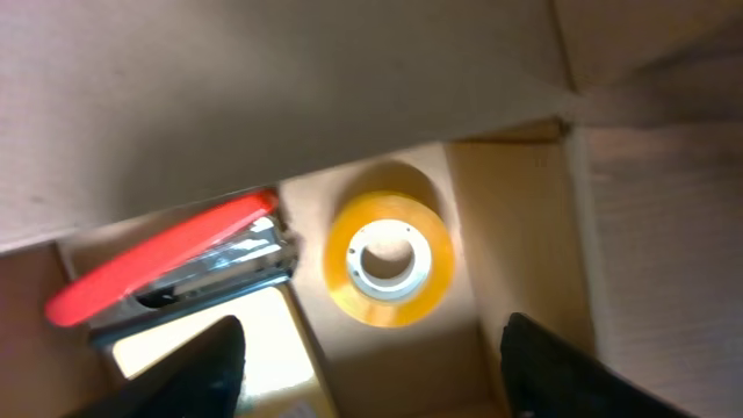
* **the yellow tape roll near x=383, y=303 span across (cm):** 5.6
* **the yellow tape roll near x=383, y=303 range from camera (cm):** 16.6
